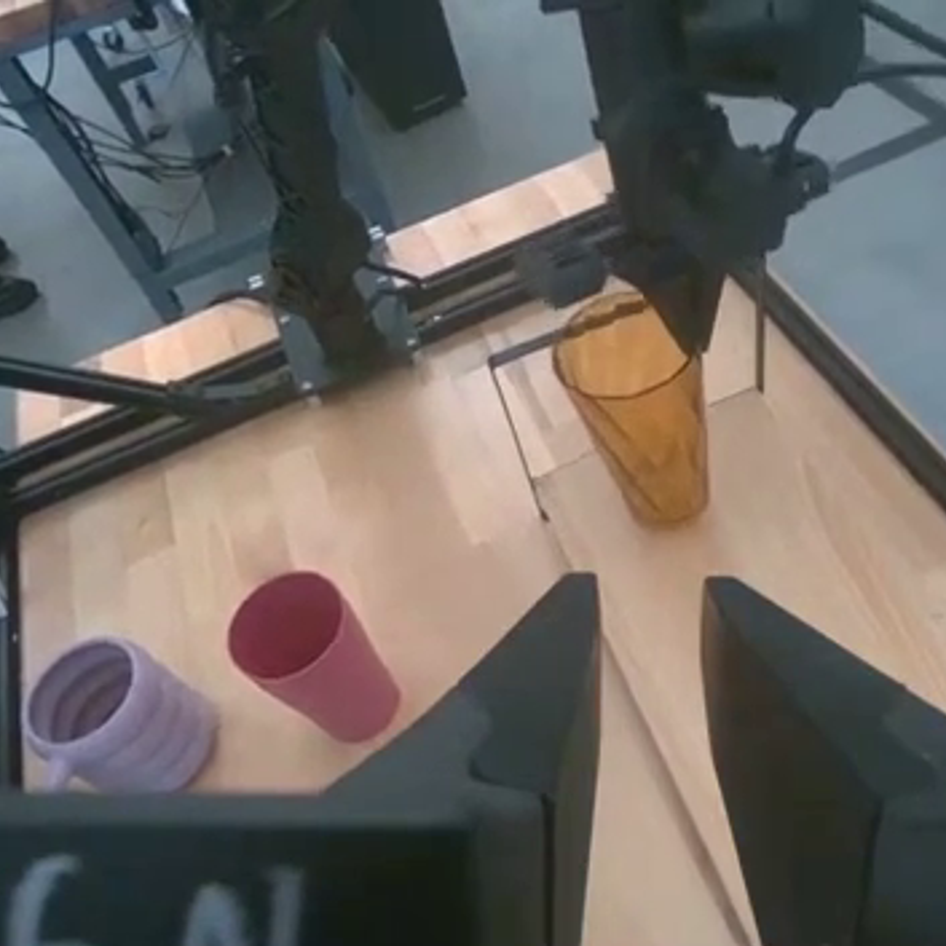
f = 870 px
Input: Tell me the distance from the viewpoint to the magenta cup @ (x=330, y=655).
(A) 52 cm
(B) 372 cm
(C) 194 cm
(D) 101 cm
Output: A
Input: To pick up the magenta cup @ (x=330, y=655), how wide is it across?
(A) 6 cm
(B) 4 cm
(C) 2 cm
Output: A
